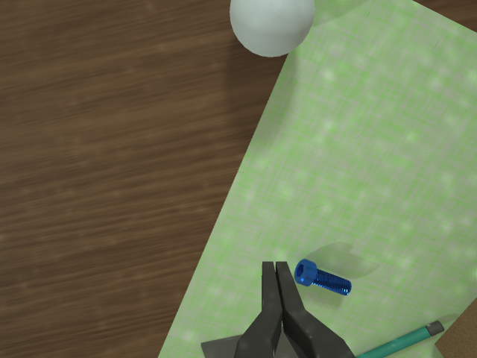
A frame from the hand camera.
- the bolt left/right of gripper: right
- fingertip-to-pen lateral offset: right by 128 millimeters
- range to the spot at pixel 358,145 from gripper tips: 135 millimeters
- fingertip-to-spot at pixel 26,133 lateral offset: left by 142 millimeters
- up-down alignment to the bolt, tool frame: down by 80 millimeters
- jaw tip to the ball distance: 110 millimeters
